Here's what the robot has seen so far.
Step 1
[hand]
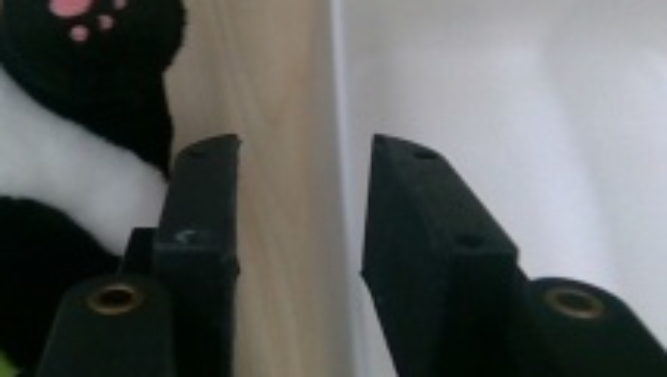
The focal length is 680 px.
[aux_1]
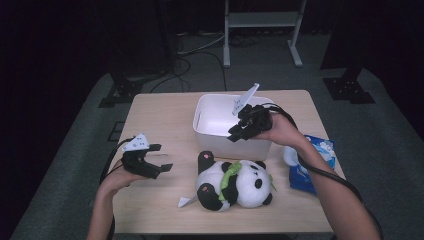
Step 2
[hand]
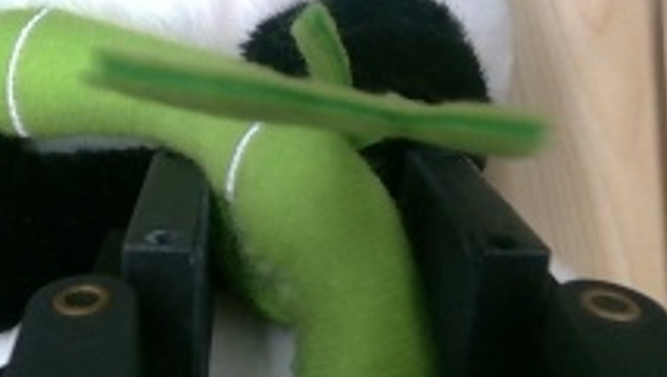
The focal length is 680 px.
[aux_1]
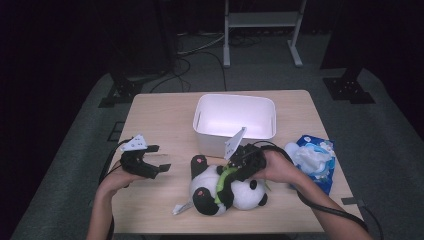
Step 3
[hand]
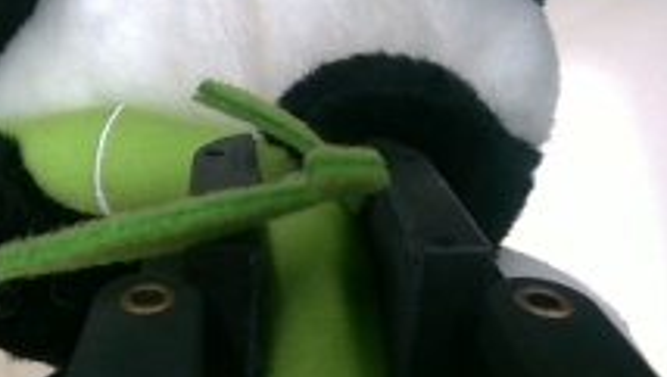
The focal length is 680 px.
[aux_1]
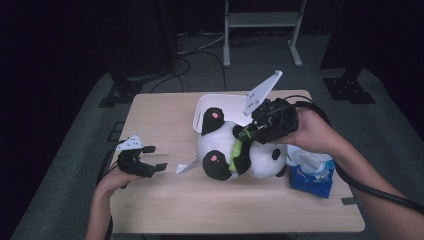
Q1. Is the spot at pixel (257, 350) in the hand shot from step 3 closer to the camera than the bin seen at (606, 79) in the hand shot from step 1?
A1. yes

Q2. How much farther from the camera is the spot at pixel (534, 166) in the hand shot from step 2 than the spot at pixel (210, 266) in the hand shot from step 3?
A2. 14.2 cm

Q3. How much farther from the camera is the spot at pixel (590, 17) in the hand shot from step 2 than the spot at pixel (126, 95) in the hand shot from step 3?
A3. 12.1 cm

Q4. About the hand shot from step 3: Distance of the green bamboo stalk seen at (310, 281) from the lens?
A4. approx. 8.8 cm

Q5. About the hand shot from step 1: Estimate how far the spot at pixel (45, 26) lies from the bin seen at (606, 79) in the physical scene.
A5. approx. 23.4 cm

